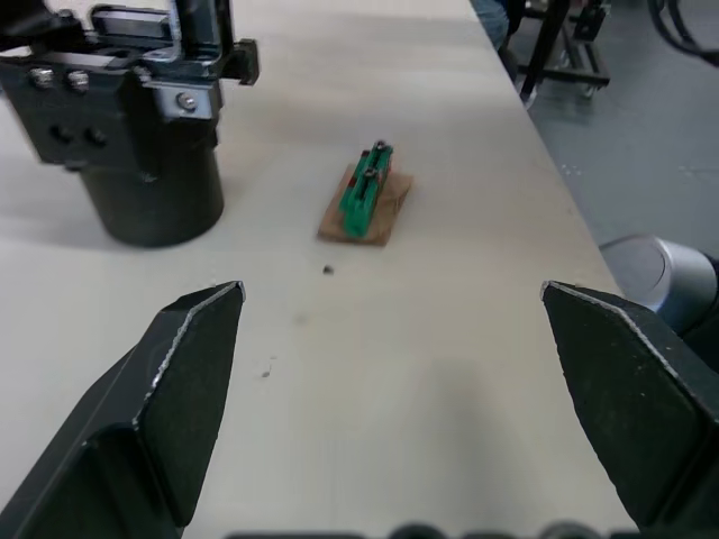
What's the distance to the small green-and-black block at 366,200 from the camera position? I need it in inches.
6.8
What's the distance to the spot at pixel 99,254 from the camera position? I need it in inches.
6.6
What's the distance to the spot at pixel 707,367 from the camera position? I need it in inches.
2.5
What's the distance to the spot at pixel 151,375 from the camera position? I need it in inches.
2.5
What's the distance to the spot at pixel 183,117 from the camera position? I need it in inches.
5.3
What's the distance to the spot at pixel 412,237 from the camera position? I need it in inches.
7.2
